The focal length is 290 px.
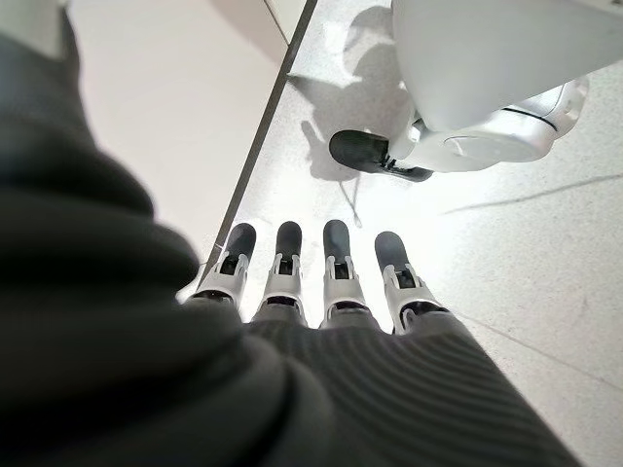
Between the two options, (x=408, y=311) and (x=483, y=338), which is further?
(x=483, y=338)

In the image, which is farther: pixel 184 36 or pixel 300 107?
pixel 300 107

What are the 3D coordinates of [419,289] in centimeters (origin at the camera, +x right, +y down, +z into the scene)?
(4.4, 1.8, 9.7)

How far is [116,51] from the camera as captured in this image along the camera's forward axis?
0.703ft

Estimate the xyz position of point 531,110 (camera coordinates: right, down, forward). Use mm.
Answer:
(159, -82, 188)

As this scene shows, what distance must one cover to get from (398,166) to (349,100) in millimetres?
144

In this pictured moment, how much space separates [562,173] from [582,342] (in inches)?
10.93

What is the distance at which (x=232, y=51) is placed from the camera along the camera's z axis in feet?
1.101

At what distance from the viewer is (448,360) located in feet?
0.203

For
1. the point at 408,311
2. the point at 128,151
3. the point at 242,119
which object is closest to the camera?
the point at 408,311

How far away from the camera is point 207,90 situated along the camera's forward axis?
327 millimetres

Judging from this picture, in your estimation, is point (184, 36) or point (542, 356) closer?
point (184, 36)

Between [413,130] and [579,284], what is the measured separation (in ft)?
1.418

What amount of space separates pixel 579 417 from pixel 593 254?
0.279 meters

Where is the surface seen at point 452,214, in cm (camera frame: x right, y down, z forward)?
(28.0, -3.7, 49.3)

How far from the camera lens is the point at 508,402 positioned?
5.4cm

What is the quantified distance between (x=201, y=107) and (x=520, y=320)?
58.5cm

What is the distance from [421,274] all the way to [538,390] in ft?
0.873

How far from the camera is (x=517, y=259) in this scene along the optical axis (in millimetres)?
479

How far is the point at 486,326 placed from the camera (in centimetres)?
49.7

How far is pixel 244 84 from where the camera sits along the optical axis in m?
0.390

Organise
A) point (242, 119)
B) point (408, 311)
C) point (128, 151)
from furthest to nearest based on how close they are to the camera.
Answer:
point (242, 119), point (128, 151), point (408, 311)

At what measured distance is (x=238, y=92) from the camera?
38.6 cm
